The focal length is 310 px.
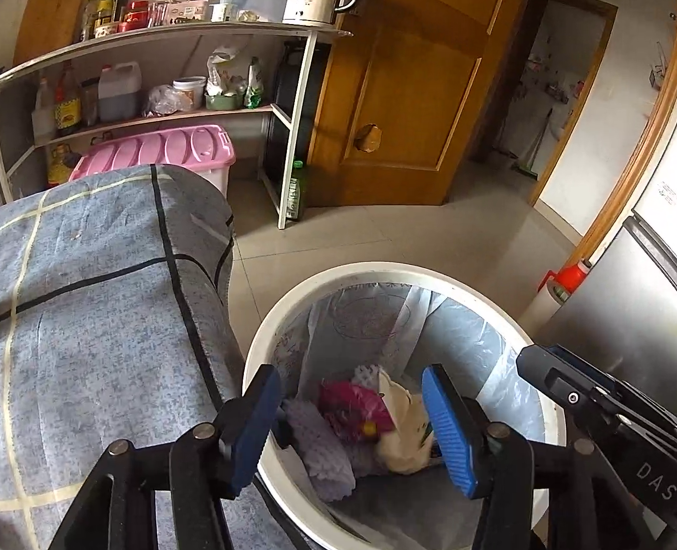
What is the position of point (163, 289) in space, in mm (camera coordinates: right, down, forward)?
(-128, 9, 199)

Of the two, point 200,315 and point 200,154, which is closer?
point 200,315

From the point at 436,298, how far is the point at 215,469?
0.250 meters

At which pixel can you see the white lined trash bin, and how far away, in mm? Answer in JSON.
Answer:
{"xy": [277, 320], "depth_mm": 197}

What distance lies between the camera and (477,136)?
230.2 cm

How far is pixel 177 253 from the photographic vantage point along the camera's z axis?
23.2cm

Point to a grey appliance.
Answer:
(633,315)

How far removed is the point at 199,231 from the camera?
303mm

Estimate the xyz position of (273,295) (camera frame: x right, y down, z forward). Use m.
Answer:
(-0.194, 0.060, 0.904)

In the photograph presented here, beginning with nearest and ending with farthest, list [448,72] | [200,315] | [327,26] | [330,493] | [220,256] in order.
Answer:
[330,493], [200,315], [220,256], [327,26], [448,72]

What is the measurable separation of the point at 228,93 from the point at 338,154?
49.1cm

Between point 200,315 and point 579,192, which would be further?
point 579,192

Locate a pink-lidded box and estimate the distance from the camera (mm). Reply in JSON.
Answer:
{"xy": [157, 150], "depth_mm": 783}

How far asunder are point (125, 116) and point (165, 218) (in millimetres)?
951

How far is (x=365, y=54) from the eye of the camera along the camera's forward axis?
87.1cm

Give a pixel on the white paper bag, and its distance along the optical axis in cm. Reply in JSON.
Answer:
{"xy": [402, 436], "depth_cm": 21.3}

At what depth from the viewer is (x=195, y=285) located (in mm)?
219

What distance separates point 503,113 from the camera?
2.255 meters

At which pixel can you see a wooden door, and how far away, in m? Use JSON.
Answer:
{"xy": [407, 90], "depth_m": 1.028}

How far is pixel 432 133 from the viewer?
1219 millimetres

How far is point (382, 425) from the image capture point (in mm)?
218

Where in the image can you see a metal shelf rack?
(157,40)

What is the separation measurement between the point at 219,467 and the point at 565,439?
0.239m
